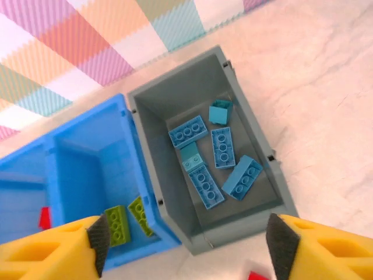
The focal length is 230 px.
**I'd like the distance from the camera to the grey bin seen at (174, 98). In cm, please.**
38.2 centimetres.

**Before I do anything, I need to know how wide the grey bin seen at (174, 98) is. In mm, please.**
150 millimetres.

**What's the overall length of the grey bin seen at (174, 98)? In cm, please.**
25.1 centimetres.

